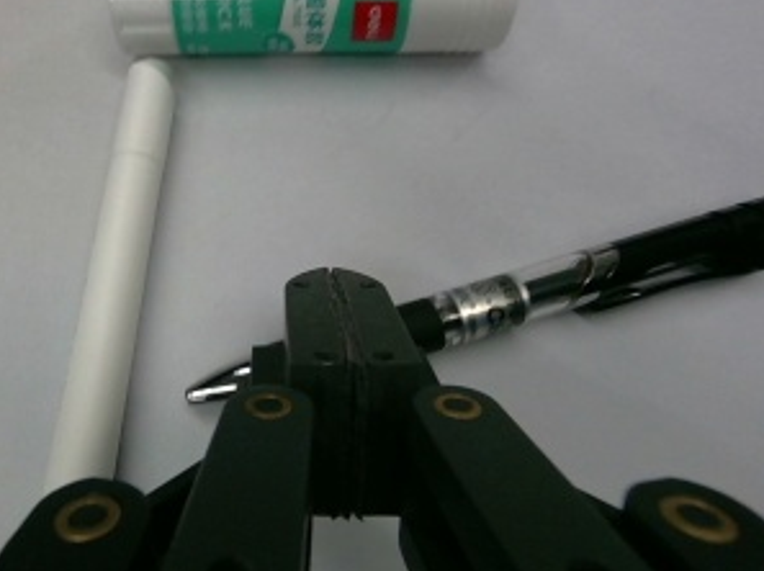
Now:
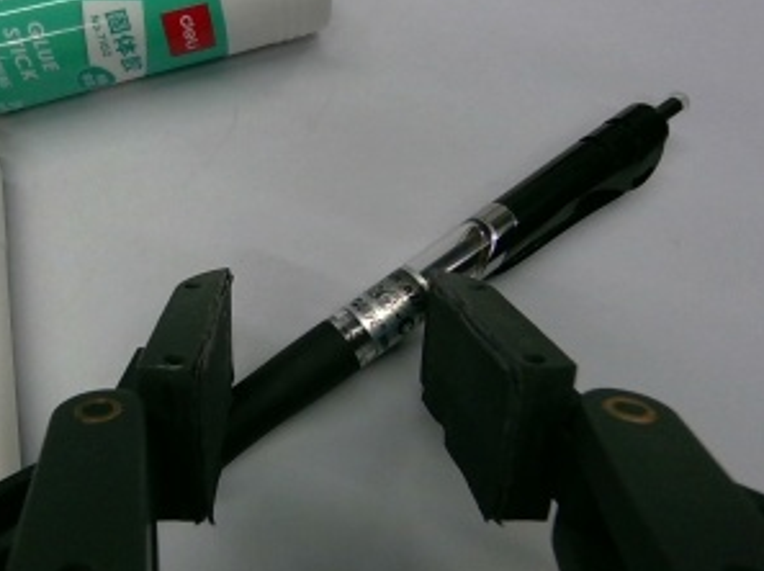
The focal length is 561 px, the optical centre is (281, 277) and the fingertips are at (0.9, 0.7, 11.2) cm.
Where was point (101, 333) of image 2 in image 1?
[225, 265]
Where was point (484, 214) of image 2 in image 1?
[596, 251]
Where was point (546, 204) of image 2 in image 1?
[655, 259]
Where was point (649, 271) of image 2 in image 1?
[748, 350]
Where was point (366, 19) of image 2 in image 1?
[534, 51]
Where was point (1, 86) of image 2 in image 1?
[198, 30]
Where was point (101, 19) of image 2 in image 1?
out of view
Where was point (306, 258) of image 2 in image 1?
[420, 250]
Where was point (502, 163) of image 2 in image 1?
[628, 213]
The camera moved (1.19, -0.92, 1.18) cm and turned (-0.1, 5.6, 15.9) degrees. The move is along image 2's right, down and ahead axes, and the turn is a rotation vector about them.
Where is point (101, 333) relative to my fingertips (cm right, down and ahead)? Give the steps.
Same point in image 1: (225, 265)
Lens distortion: small
Corrected for the turn = (225, 265) rotated by (0.1, -5.6, -15.9) degrees = (168, 288)
Disparity in x = 168 − 101 = 67 px
Pixels from centre = 168 − 281 = -113 px
Depth = (focal length × move right − pixels from centre × move ahead) / disparity = (561 × 1.19 − (-113) × 1.18) / 67 = (667.59 − (-133.34)) / 67 = 800.93 / 67 = 12.0 cm
Right of the camera = (x − centre x) × depth / focal length = (101 − 281) × 12.0 / 561 = -3.9 cm
Down from the camera = (y − centre y) × depth / focal length = (333 − 277) × 12.0 / 561 = 1.2 cm
From the fingertips = (right, down, depth) − fingertips = (-3.9, 1.2, 12.0) − (0.9, 0.7, 11.2) = (-4.8, 0.5, 0.8) cm
Between the fingers? maybe
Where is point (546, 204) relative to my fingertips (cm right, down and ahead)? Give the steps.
Same point in image 1: (655, 259)
Lens distortion: small
Corrected for the turn = (655, 259) rotated by (0.1, -5.6, -15.9) degrees = (563, 170)
Disparity in y = 170 − 204 = -34 px
Pixels from centre = 170 − 277 = -107 px
Depth = (focal length × move down − pixels from centre × move ahead) / disparity = (561 × (-0.92) − (-107) × 1.18) / (-34) = (-516.12 − (-126.26)) / (-34) = -389.86 / (-34) = 11.5 cm
Right of the camera = (x − centre x) × depth / focal length = (546 − 281) × 11.5 / 561 = 5.4 cm
Down from the camera = (y − centre y) × depth / focal length = (204 − 277) × 11.5 / 561 = -1.5 cm
From the fingertips = (right, down, depth) − fingertips = (5.4, -1.5, 11.5) − (0.9, 0.7, 11.2) = (4.5, -2.2, 0.3) cm
Between the fingers? no
